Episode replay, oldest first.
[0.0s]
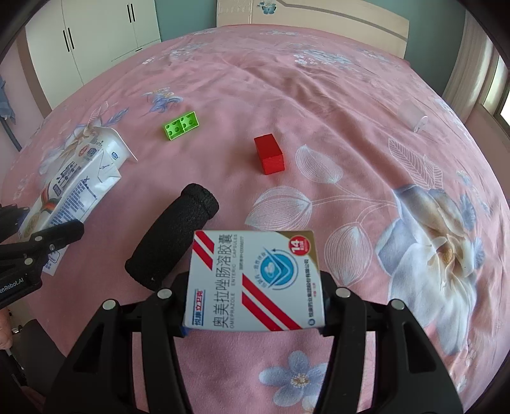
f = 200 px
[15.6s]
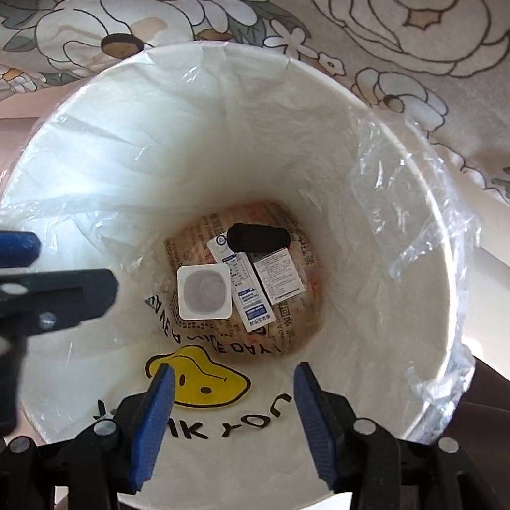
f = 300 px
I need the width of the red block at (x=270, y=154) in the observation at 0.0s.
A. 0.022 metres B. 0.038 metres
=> A
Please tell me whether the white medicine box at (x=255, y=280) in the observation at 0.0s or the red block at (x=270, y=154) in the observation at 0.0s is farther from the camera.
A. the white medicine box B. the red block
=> B
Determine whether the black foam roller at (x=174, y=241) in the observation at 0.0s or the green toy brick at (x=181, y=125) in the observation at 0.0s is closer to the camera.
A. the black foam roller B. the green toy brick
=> A
